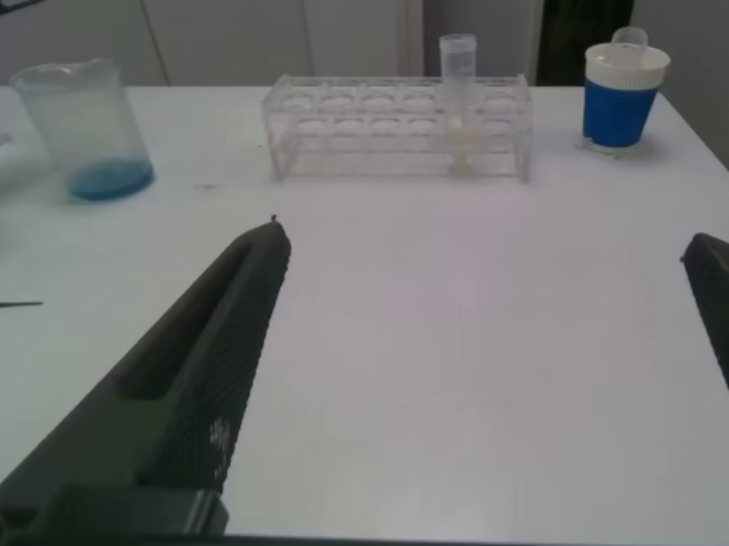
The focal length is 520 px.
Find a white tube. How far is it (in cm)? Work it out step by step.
Location: (459, 93)
Edges: (457, 34), (459, 175)
Size in the image = √((459 - 457)² + (175 - 34)²) = 141 px
Physical size ≈ 12.3 cm
Depth = focal length × physical size / size in the image = 520 × 12.3 / 141 = 45.4 cm
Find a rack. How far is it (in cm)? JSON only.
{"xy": [399, 127], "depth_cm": 50.2}
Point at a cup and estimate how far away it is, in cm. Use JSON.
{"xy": [624, 93], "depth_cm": 48.6}
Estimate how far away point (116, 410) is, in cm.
7.5
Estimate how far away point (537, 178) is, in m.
0.49
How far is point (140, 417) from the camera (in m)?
0.07
